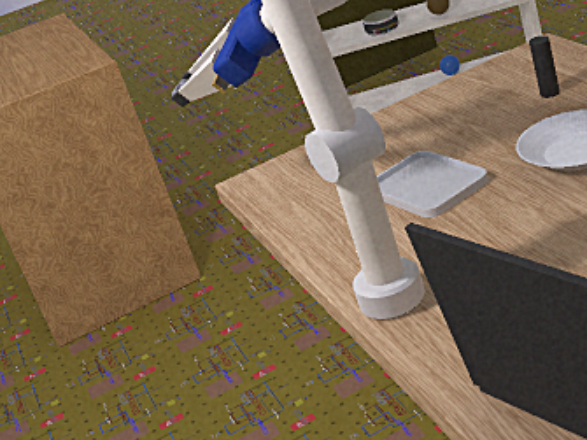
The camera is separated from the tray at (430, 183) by 133 cm.
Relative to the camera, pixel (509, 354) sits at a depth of 88 cm.
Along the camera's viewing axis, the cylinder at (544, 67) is 143 cm out.
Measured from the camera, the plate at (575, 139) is 131 cm away.
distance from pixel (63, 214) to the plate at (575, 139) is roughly 137 cm
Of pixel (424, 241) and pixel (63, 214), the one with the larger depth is pixel (63, 214).
